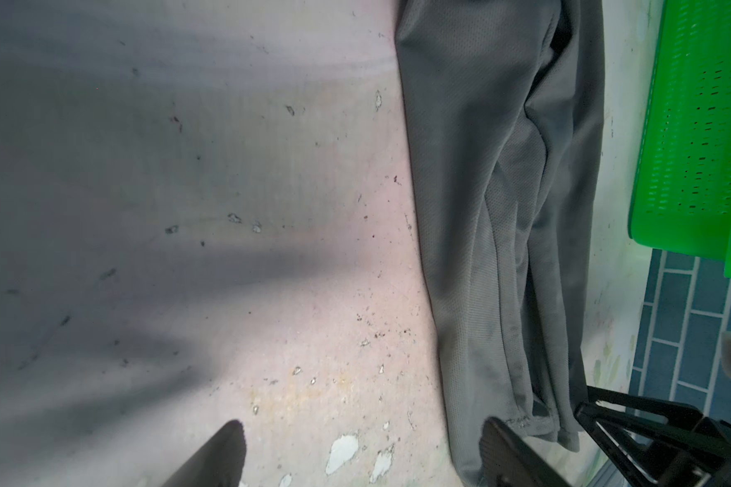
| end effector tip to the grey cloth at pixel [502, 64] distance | 18.3cm |
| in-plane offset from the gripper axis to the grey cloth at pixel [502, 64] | 7.9cm right / 11.3cm up |
